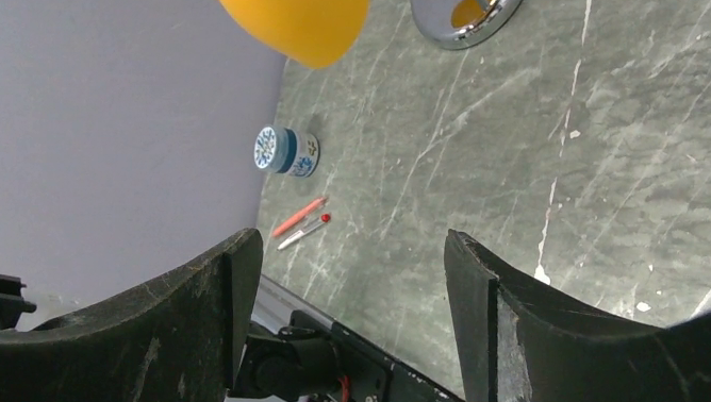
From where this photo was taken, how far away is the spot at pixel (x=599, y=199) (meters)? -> approximately 0.353 meters
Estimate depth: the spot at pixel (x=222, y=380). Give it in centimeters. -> approximately 11.3 centimeters
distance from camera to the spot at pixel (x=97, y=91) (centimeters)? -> approximately 63.1 centimeters
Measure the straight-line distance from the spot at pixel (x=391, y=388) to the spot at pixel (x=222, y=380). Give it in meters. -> approximately 0.427 meters
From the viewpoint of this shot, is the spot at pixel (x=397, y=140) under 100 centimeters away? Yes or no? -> yes
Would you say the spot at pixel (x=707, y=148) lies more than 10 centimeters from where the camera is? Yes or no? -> yes
